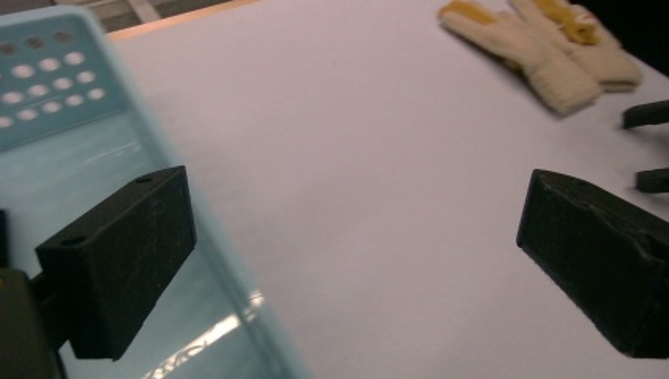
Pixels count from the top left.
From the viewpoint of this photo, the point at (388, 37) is 39.2 cm away.
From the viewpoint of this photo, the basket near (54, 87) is 24.2 cm away.
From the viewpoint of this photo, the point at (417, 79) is 35.7 cm away.
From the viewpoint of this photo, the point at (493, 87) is 36.6 cm away.
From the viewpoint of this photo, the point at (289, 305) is 22.0 cm away.
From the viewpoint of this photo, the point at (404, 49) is 38.2 cm away.
